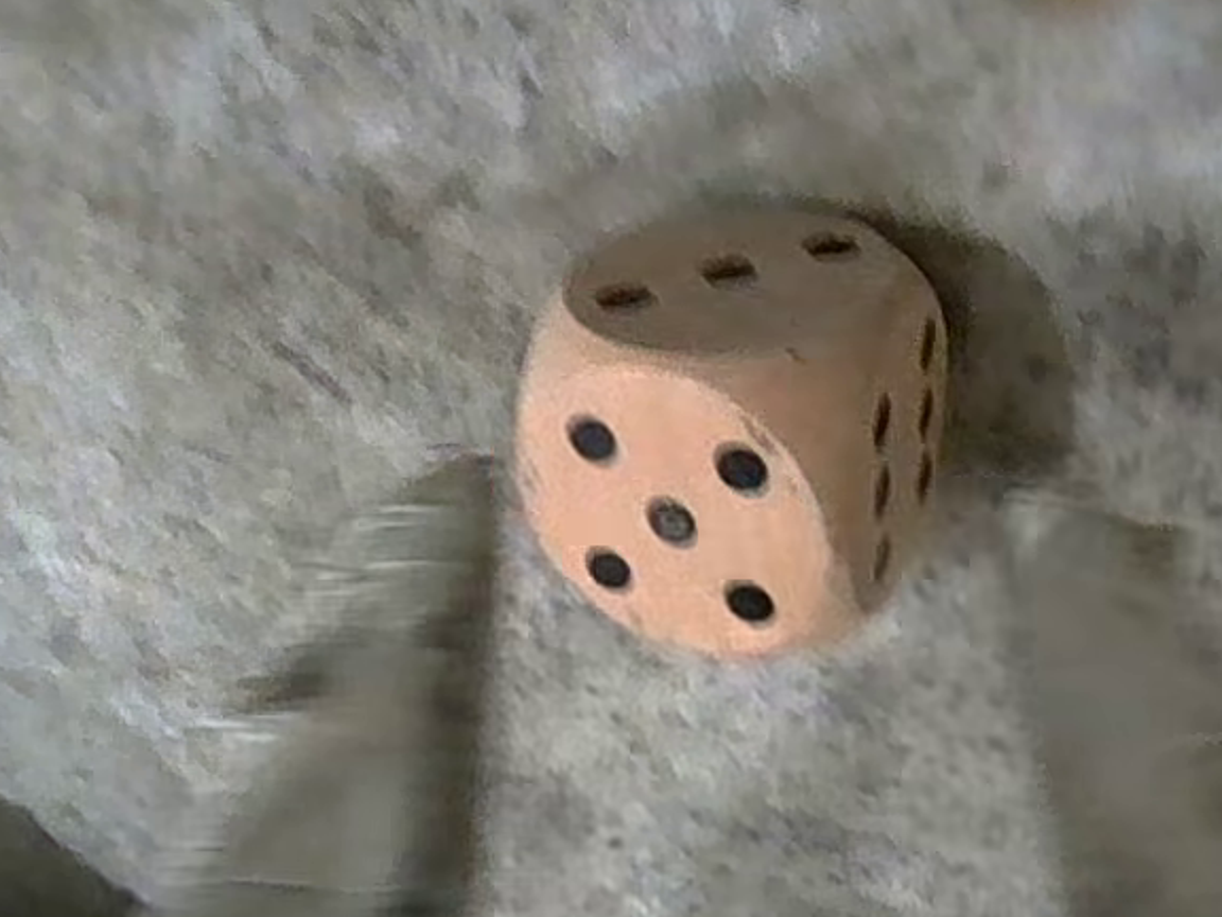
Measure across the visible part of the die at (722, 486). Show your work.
Physical size: about 6.5 cm
Edges: (703, 655), (756, 206)
Apparent size = sqrt((756 - 703)^2 + (655 - 206)^2) = 452 px
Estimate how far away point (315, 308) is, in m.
0.258
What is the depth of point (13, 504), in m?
0.344
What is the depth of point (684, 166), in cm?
20.8
